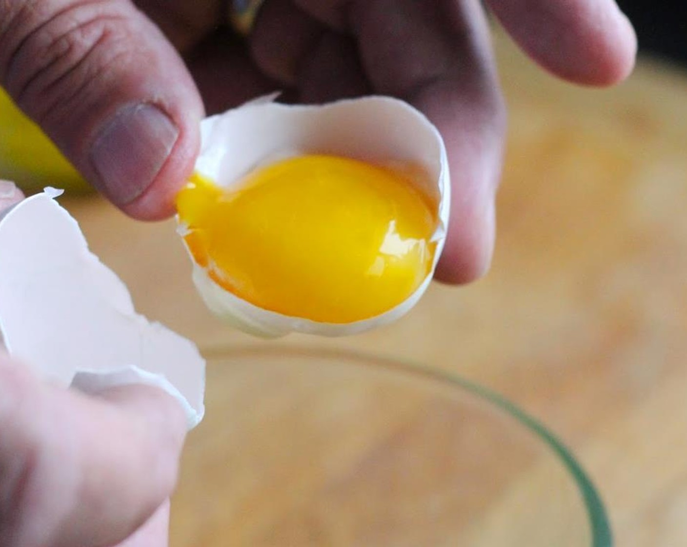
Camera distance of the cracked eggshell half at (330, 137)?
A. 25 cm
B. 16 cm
A

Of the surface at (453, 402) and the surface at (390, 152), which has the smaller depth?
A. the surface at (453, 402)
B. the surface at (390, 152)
B

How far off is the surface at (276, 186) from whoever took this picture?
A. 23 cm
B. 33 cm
A

